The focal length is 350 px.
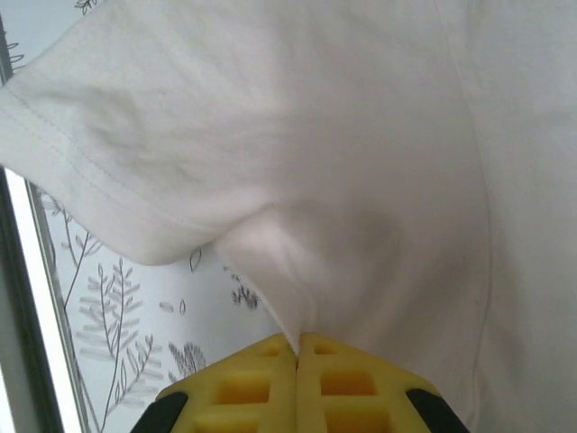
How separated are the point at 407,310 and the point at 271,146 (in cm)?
8.3

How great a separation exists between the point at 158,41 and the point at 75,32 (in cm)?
2.7

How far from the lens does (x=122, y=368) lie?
123 millimetres

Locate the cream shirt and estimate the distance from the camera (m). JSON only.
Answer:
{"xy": [361, 162], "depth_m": 0.139}

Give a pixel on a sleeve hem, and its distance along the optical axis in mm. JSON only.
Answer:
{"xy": [82, 180], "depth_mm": 116}

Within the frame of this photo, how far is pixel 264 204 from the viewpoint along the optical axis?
4.93 inches

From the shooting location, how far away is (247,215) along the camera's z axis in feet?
0.405

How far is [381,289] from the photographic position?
0.442 feet

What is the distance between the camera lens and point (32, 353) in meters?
0.119

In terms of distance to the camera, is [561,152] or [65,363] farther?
[561,152]

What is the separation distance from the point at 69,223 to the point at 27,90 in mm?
46

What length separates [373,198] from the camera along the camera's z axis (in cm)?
13.9

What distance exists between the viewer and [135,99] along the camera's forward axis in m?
0.124

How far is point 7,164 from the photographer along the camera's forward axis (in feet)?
0.375

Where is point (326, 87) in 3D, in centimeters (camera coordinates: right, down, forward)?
(1.4, -5.0, 13.8)

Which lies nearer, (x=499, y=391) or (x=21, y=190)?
(x=21, y=190)

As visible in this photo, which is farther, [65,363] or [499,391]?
[499,391]

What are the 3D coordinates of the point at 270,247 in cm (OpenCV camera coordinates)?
(-0.7, 1.1, 12.4)

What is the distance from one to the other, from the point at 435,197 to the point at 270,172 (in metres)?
0.070
